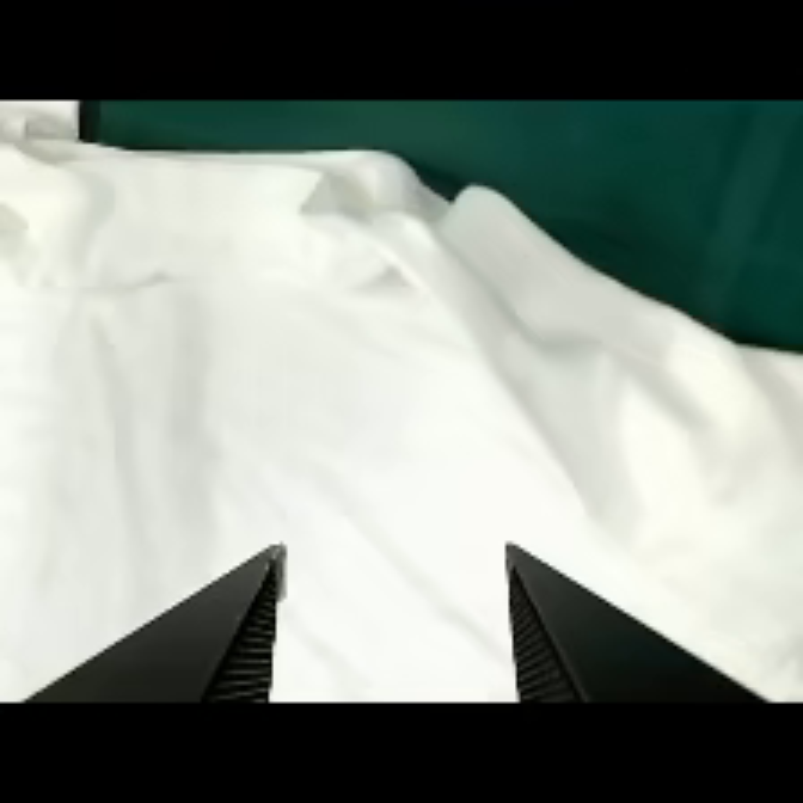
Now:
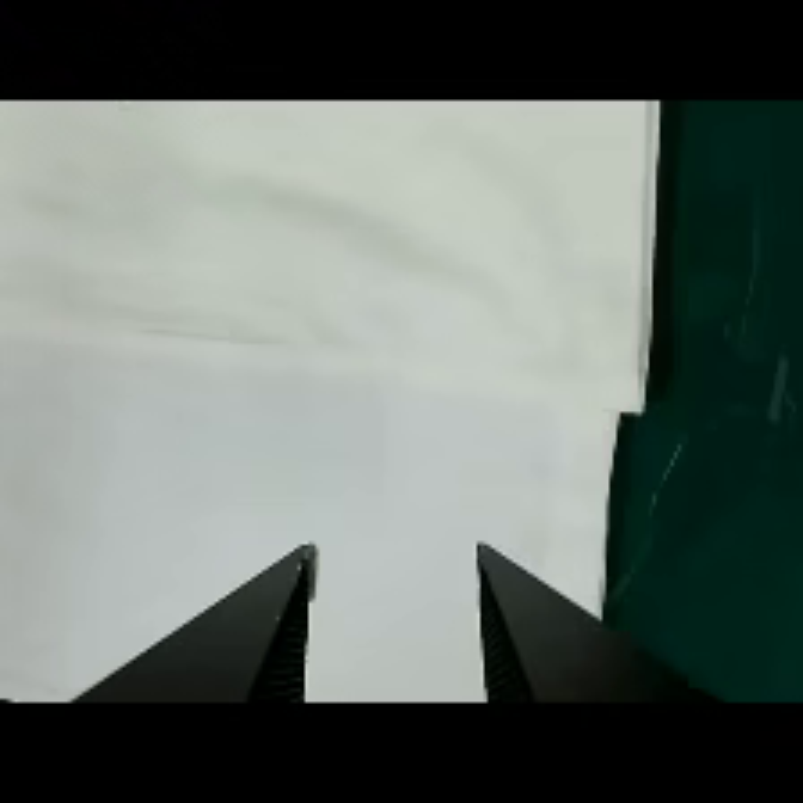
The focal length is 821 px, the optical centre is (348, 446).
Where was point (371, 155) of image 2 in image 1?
[567, 494]
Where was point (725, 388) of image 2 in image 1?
out of view
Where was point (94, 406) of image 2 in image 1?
hidden
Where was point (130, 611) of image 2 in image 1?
out of view
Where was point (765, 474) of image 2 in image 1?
out of view
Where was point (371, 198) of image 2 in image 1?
[557, 532]
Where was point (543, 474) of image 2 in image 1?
out of view
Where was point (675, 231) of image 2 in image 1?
out of view
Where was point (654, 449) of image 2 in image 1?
out of view
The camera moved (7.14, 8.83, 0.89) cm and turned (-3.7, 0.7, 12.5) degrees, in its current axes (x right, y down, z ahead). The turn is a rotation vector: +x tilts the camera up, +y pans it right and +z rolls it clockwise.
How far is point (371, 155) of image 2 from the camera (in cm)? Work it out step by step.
In image 1: (567, 494)
Lens distortion: small
With the camera's turn undone = (567, 494) rotated by (3.7, -0.7, -12.5) degrees = (556, 394)
Parallax in y = 394 - 155 = 239 px
Pixels from centre = 394 - 446 = -52 px
Depth = (focal length * move down - pixels from centre * move ahead) / parallax = (821 * 8.83 - (-52) * 0.89) / 239 = (7249.43 - (-46.28)) / 239 = 7295.71 / 239 = 30.5 cm
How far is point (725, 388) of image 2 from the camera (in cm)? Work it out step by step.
In image 1: out of view, so can't triangulate
Depth by eye: about 28.4 cm
